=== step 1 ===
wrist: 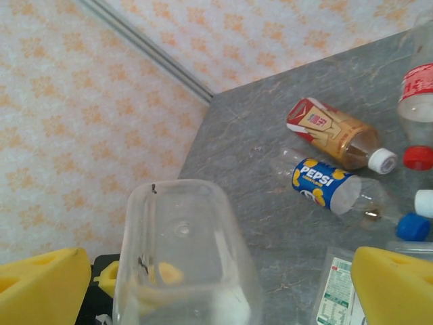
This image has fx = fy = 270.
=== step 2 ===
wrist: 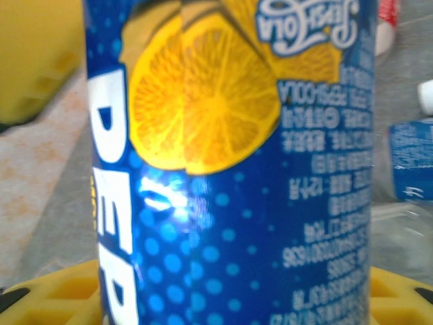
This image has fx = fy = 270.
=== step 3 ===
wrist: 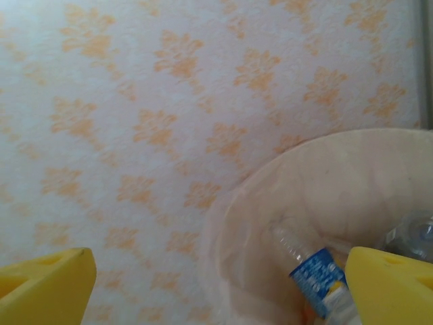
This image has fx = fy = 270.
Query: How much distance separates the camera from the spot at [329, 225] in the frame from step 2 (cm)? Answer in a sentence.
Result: It's roughly 4.8 cm from the lens.
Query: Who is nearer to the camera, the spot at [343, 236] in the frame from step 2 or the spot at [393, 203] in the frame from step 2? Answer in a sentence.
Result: The nearer one is the spot at [343, 236] in the frame from step 2.
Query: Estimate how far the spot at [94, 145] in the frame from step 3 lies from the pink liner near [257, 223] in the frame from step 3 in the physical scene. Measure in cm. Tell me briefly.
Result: 22.5 cm or so.
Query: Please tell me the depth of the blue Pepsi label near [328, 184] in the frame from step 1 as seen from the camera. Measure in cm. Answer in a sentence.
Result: It's roughly 34.9 cm from the lens.
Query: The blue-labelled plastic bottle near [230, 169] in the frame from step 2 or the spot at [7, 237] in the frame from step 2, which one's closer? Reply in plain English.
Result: the blue-labelled plastic bottle near [230, 169] in the frame from step 2
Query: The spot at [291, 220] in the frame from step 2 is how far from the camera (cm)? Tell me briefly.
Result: About 4.6 cm.
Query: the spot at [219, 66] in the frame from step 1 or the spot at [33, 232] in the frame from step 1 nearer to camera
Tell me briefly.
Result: Closer: the spot at [33, 232] in the frame from step 1
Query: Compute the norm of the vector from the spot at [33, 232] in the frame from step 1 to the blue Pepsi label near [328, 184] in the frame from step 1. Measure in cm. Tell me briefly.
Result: 65.1 cm or so.
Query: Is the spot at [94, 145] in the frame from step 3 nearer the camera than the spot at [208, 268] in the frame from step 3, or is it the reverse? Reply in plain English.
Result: Going with the spot at [208, 268] in the frame from step 3.
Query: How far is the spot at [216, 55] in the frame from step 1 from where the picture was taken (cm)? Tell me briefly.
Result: Approximately 72.5 cm.
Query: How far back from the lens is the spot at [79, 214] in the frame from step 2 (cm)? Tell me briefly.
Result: About 51.0 cm from the camera.
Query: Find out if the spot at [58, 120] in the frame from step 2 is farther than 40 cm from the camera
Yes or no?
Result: Yes.
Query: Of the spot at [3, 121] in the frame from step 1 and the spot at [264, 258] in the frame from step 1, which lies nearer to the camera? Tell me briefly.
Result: The spot at [264, 258] in the frame from step 1.
